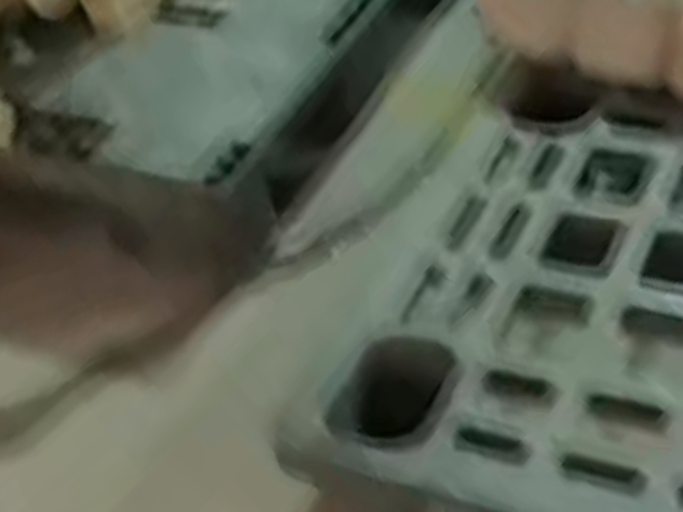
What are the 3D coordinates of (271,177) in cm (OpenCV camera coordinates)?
(-7.6, -8.5, 133.5)

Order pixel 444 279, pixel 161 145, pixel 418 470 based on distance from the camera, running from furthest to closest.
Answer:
1. pixel 161 145
2. pixel 444 279
3. pixel 418 470

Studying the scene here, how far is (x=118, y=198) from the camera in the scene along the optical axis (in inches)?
51.86

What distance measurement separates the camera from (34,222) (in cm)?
138.0

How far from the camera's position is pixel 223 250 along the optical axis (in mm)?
1298

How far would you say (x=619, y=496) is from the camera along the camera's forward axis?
91.0cm

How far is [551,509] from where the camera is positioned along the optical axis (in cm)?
91.5

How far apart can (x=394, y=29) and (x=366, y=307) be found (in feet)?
1.737

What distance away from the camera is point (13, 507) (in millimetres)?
1072

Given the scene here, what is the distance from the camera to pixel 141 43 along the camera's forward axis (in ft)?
4.777

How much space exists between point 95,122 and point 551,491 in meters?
0.713

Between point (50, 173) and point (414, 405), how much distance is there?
503mm

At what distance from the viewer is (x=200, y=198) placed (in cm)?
127.1

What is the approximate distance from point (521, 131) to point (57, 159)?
0.501 meters

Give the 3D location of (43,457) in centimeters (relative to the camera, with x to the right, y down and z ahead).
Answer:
(-26.8, 18.1, 108.8)

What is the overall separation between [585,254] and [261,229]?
0.393m

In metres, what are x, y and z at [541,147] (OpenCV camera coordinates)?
(0.194, -0.105, 1.187)

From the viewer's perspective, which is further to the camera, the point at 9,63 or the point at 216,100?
the point at 9,63

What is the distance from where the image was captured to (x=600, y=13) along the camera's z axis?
122.6 centimetres

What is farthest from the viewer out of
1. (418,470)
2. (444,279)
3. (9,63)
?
(9,63)

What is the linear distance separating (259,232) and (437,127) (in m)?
0.233

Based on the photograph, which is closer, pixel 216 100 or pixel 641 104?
pixel 641 104
